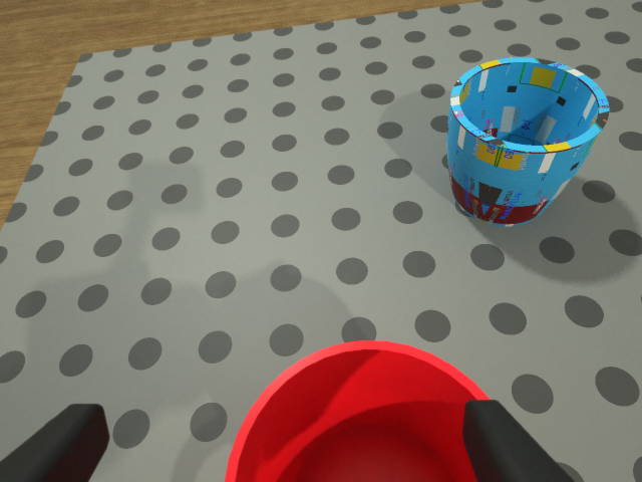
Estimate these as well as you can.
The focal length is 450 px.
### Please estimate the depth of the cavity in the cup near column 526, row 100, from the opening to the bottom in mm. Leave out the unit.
68

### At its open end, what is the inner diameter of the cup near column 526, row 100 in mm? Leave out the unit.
69

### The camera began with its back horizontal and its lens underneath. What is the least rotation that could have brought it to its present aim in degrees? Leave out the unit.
36

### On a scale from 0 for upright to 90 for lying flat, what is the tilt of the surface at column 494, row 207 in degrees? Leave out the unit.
11

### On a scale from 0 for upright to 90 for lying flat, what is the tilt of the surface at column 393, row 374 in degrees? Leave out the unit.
0

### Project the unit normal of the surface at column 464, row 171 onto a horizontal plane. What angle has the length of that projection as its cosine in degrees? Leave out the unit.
6

